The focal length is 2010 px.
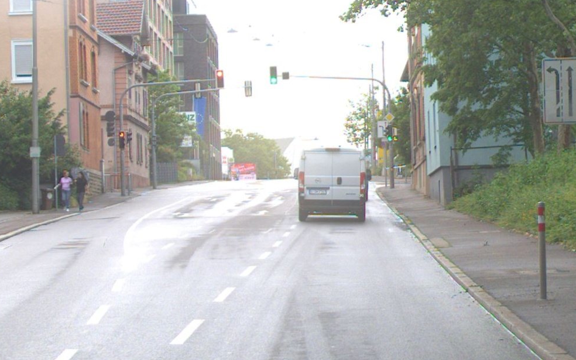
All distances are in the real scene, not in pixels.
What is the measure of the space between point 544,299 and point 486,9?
1610 inches

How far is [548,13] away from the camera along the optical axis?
2098 inches

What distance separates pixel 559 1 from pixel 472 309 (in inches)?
1171

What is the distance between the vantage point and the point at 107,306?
23.5m

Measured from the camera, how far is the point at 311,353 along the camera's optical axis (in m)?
16.9

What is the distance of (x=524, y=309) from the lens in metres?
20.9

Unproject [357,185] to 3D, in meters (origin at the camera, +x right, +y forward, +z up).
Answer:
(2.08, 59.64, -0.16)

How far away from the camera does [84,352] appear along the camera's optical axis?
17.5 m

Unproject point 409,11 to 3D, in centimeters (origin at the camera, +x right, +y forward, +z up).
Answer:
(380, 6287, 525)

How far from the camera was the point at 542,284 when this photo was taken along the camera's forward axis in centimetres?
2478

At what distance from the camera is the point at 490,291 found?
2422 cm

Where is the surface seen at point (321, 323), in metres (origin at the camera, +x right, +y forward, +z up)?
(0.34, 20.41, -1.45)

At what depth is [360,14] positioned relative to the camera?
63466 millimetres

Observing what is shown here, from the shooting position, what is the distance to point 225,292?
25809mm

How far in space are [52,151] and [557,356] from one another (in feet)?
213
